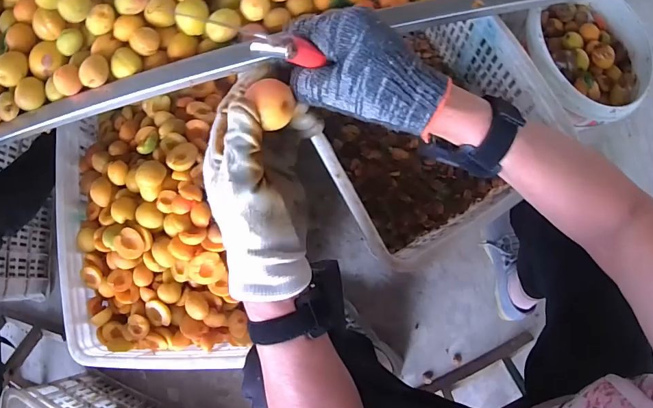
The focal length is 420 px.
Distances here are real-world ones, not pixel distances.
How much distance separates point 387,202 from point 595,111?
1.325 feet

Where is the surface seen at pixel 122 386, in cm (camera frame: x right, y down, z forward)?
(-42.7, 42.1, 79.0)

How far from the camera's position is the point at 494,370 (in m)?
0.740

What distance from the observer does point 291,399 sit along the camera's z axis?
1.011 ft

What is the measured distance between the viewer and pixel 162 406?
30.20 inches

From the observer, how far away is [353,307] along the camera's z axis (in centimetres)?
80.0

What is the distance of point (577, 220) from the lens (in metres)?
0.284

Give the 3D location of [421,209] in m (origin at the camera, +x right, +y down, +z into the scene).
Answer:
(0.171, 0.012, 0.744)

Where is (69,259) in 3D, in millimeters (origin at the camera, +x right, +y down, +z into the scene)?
(-406, 105, 583)

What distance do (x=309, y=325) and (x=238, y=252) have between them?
0.265 feet

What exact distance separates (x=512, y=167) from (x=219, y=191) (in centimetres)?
20.7

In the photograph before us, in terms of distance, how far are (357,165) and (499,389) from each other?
543 millimetres

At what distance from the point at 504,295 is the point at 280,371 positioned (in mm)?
547

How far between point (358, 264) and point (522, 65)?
472mm

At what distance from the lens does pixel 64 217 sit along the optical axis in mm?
584

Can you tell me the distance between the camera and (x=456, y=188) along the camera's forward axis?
2.409 feet

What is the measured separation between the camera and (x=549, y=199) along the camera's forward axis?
0.285 metres

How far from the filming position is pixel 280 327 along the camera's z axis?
30.7 centimetres

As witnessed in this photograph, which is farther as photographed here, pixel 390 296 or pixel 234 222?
pixel 390 296
